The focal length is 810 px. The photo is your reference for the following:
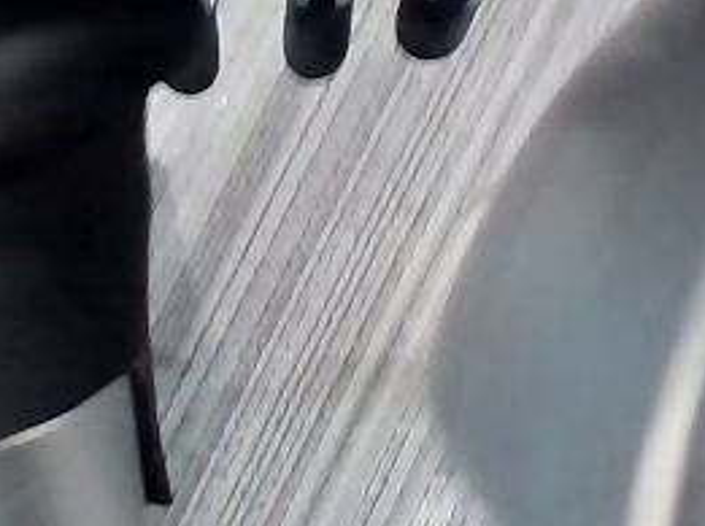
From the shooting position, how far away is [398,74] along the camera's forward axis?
23.35 inches

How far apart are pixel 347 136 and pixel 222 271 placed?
12.9 centimetres

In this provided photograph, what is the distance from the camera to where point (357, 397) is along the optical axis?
1.756ft

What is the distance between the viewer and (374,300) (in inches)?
21.71

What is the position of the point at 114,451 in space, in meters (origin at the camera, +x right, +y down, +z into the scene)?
(-0.017, 0.014, 0.058)

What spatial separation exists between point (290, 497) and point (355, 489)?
41 millimetres

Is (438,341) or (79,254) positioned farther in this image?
(438,341)

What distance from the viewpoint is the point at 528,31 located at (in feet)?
1.936

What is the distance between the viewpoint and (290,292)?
0.559 metres

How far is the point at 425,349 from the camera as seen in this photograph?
53.9cm

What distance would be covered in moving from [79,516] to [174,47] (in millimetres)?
34

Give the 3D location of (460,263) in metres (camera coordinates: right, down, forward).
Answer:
(0.067, 0.000, 0.552)

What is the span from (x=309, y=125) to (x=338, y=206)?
0.066 metres

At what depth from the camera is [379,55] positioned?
1.961ft

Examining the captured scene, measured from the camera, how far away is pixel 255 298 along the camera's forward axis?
56.1 cm

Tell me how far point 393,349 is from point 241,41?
10.21 inches

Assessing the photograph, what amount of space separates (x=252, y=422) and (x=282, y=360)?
0.046 meters

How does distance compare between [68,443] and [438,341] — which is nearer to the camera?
[68,443]

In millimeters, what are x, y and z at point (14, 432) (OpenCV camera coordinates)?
(-23, 12, 52)

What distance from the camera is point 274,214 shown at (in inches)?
22.67
